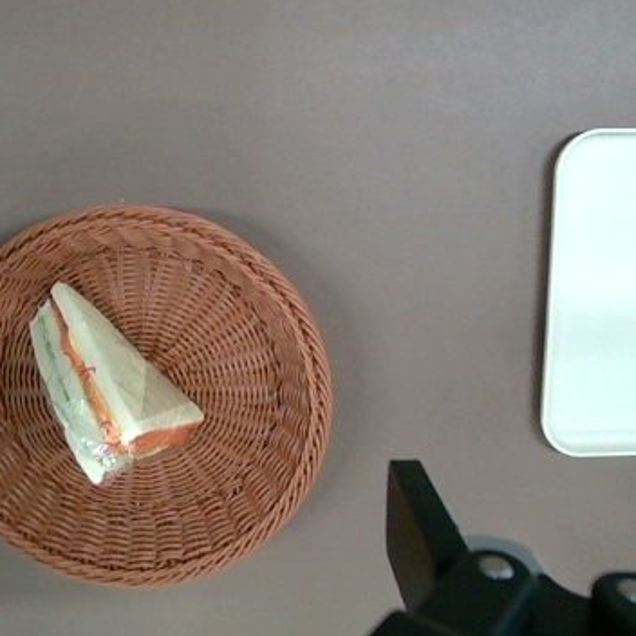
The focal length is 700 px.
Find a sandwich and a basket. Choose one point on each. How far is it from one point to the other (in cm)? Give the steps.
Sandwich: at (121, 414), depth ≈ 44.3 cm
Basket: at (190, 293), depth ≈ 53.6 cm
Gap across the image ≈ 7.7 cm
Depth gap = 53.6 − 44.3 = 9.3 cm
Straight-line distance = √(gap across the image² + depth gap²) = √(7.7² + 9.3²) = 12.1 cm
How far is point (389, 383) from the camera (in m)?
0.57
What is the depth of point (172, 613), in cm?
59.7
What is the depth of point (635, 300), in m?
0.56
